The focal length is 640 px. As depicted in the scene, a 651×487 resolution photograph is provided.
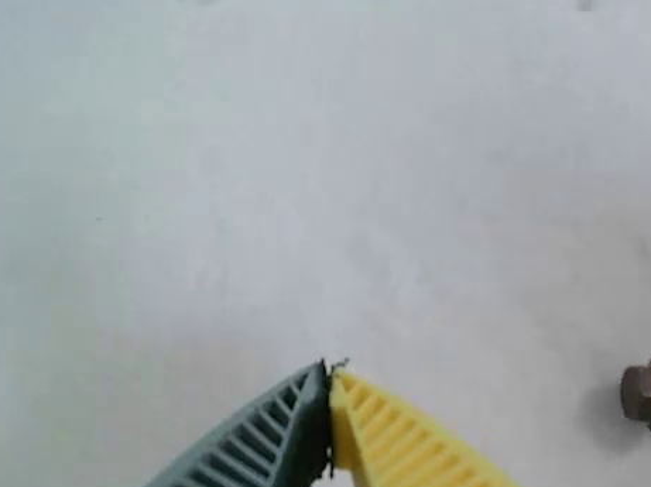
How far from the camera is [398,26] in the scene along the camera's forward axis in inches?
9.03

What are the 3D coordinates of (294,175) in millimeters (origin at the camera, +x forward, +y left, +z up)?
(212, 10, 22)

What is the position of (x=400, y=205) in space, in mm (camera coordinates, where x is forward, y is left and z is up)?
(202, -24, 12)

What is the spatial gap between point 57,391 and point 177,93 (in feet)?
0.356

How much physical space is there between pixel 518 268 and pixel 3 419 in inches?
6.40

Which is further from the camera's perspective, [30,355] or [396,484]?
[30,355]

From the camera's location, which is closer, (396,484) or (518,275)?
(396,484)

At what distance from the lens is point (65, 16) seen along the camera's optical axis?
261 mm

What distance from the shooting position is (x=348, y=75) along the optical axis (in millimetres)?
225

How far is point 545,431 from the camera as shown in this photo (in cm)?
16.7

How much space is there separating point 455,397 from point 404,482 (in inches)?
3.27

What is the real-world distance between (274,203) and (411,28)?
0.081 m

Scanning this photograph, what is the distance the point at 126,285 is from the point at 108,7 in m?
0.118

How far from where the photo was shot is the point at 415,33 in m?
0.227

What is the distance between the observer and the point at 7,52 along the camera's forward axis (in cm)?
25.9

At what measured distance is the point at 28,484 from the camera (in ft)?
0.624

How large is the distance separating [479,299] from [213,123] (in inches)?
4.34

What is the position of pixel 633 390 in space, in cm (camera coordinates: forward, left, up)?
(16.0, -8.0, -3.8)

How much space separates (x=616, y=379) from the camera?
0.168m

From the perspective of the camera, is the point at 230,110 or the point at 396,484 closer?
the point at 396,484

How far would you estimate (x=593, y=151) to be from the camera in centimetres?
19.9
